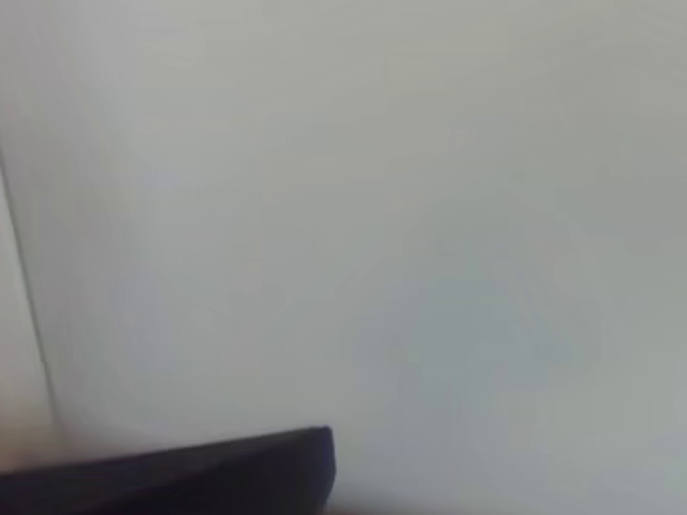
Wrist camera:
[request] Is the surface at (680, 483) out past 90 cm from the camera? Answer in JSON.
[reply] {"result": false}
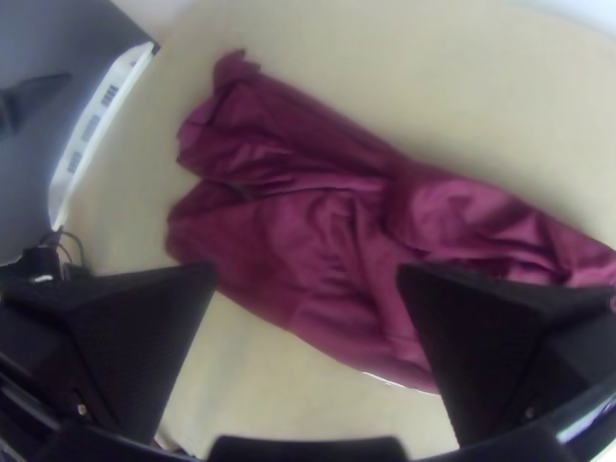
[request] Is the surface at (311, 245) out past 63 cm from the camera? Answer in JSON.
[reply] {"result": false}
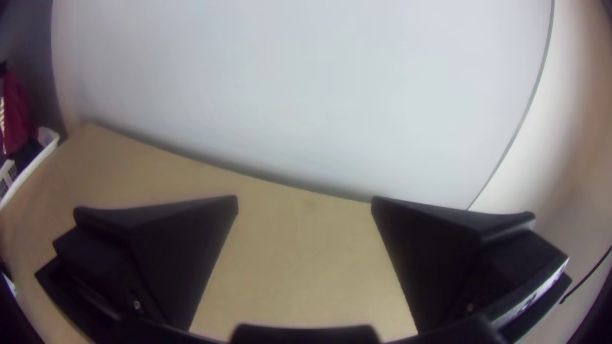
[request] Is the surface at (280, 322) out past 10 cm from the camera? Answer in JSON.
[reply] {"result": true}
